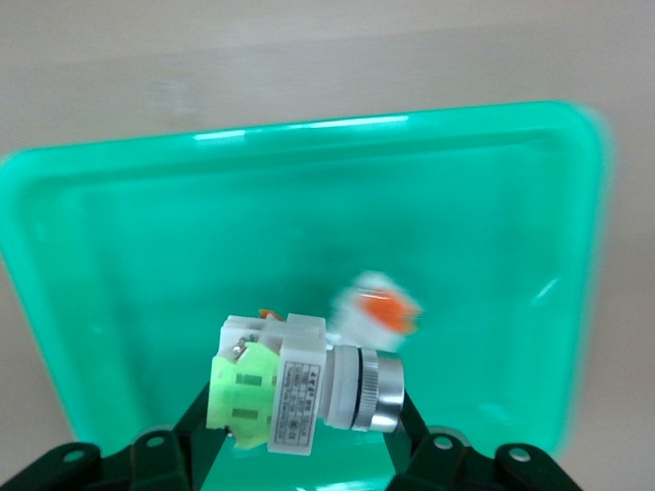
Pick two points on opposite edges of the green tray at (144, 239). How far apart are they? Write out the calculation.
True size ≈ 34.0 cm
Opposite edges: (21, 301), (594, 274)
Size in the image = √((594 − 21)² + (301 − 274)²) = 574 px
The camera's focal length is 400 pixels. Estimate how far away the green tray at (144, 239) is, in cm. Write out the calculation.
Depth = focal length × true size / size in the image = 400 × 34.0 / 574 = 23.7 cm
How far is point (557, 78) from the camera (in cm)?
22.4
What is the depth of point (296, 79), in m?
0.218
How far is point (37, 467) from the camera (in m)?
0.099
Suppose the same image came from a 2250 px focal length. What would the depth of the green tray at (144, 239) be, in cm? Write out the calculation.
Depth = focal length × true size / size in the image = 2250 × 34.0 / 574 = 133.3 cm
